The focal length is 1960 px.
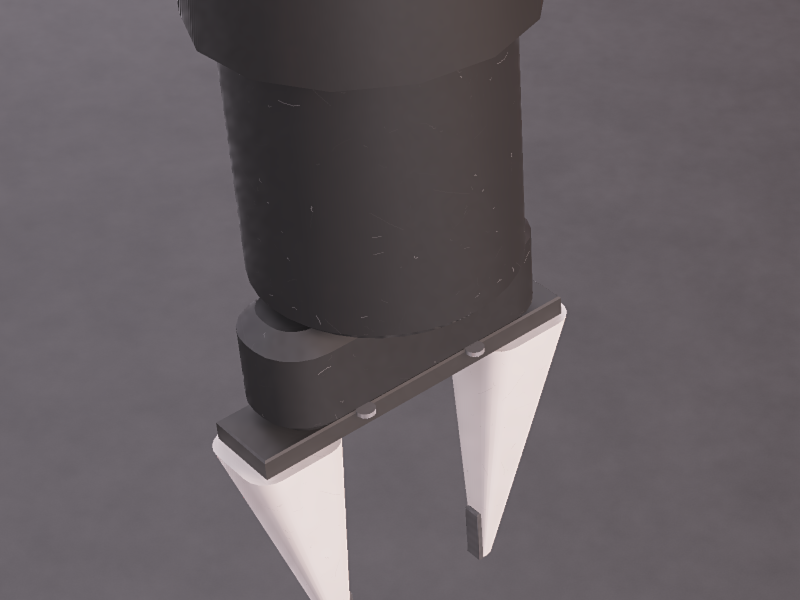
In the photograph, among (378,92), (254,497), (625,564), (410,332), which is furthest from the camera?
(625,564)

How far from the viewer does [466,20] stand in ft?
1.272

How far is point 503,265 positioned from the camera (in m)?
0.441

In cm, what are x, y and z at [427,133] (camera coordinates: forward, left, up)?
(40.6, -0.6, 3.4)

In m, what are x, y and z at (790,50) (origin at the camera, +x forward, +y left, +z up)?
(1.690, -0.337, 0.215)

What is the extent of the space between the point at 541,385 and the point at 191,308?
83.8cm

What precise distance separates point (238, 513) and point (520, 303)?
0.675 m

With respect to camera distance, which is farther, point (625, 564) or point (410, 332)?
point (625, 564)

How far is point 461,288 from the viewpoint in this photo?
433mm

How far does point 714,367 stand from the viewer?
1264 millimetres

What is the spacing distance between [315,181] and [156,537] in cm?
73.0

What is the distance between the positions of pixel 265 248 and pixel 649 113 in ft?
3.873

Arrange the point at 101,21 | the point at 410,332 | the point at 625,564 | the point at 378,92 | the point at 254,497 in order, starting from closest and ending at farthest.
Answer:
the point at 378,92 < the point at 410,332 < the point at 254,497 < the point at 625,564 < the point at 101,21

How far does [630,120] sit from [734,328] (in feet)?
1.038

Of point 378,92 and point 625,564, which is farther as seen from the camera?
point 625,564

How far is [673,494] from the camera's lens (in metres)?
1.148

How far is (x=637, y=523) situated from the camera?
1.125m

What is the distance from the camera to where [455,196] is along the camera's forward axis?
0.418 m

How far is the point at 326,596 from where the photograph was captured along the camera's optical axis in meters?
0.497

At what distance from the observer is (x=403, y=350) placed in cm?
46.0

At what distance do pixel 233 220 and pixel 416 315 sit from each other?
1009 mm

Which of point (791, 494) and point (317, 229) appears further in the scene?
point (791, 494)

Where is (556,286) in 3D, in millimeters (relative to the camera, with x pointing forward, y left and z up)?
(1351, -108, 9)
